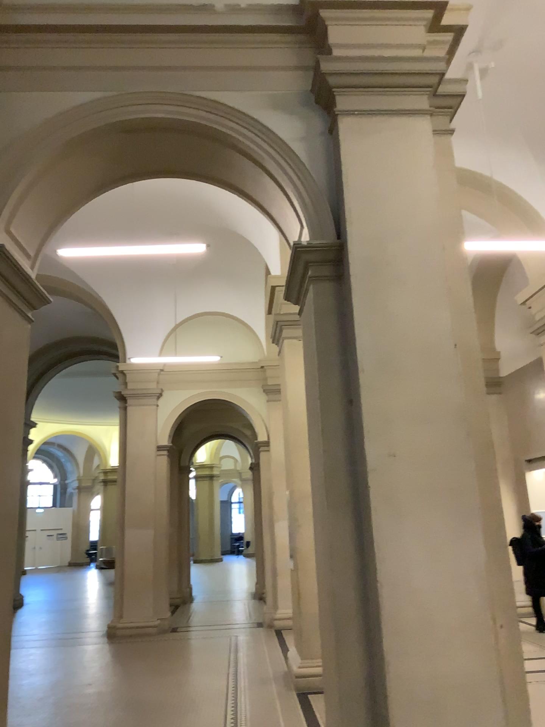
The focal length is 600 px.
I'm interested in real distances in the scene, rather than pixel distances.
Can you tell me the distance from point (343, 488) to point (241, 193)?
6.89 ft

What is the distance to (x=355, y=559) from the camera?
295 cm

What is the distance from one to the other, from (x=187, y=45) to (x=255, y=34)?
426 millimetres

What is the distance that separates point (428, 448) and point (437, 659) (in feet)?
3.06

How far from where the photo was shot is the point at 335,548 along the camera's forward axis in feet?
10.0

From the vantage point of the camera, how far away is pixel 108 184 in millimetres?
4086

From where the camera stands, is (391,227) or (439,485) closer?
(439,485)

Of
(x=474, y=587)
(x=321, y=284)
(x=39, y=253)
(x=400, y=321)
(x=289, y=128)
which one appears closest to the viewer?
(x=474, y=587)

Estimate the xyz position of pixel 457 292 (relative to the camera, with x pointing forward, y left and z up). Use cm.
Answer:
(328, -101, 34)

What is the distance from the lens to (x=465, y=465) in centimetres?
293

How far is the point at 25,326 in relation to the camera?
148 inches

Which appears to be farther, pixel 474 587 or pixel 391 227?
pixel 391 227

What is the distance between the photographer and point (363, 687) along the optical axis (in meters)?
2.84

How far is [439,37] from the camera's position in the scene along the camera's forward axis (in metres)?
3.67

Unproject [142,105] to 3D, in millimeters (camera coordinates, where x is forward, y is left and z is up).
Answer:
(3586, 768, 1488)

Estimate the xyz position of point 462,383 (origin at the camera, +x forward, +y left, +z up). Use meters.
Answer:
(3.06, -0.97, -0.14)

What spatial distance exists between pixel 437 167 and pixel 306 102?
3.01ft

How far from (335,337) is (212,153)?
4.90 ft

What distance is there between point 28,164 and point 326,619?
2.97 metres

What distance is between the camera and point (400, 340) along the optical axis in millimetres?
3080

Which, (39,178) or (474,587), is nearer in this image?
(474,587)

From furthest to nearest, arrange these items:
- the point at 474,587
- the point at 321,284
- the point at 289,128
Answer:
the point at 289,128
the point at 321,284
the point at 474,587

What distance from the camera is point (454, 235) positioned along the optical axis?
342 centimetres
